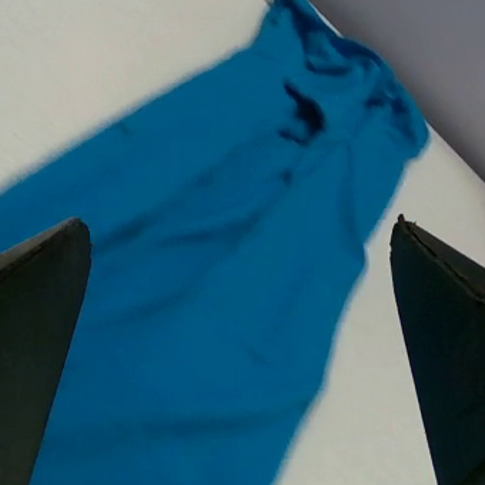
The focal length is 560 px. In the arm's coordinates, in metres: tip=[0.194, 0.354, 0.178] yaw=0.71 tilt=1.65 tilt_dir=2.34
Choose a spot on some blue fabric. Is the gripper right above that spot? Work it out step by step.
Blue fabric: at (230, 201)
Spot straight below the gripper: (23, 412)
Gap right in the picture ≈ 0.095 m
Gap up in the picture ≈ 0.169 m
Picture right, in the arm's axes = (cos(yaw), sin(yaw)) = (cos(0.71), sin(0.71)) = (0.758, 0.652)
Picture up, in the arm's axes = (-sin(yaw), cos(yaw)) = (-0.652, 0.758)
Move = gap right × picture right + gap up × picture up = 0.095 × (0.758, 0.652) + 0.169 × (-0.652, 0.758) = (-0.038, 0.190) m
Goal = tip + move = (0.194, 0.354) + (-0.038, 0.190) = (0.156, 0.544) m
Distance to move = √((-0.038)² + 0.190²) = 0.194 m
Lined up (within 0.02 m)? 0.194 ≥ 0.02, so no
